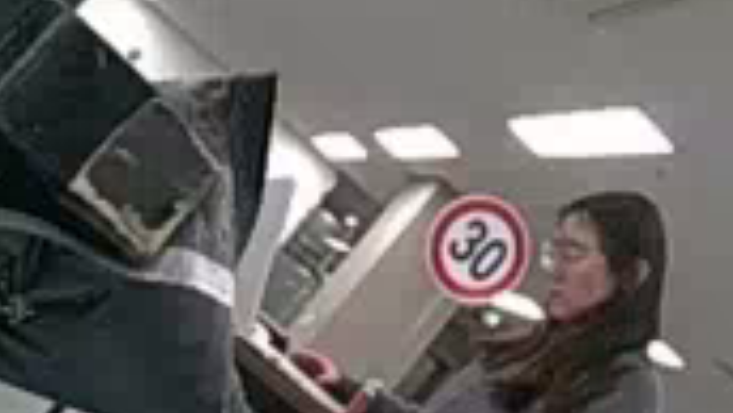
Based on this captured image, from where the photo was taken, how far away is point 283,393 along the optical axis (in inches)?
49.79

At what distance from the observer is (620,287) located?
1.59 meters

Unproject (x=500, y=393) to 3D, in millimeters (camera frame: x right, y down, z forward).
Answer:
(211, 304, 1516)

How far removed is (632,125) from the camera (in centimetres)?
397.8

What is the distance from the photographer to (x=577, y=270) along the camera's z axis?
5.351 feet

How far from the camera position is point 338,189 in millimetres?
6831

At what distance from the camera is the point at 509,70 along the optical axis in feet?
14.22

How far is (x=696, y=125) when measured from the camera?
372.5 cm

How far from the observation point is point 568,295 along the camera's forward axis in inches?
64.00

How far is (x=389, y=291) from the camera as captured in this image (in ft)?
18.48
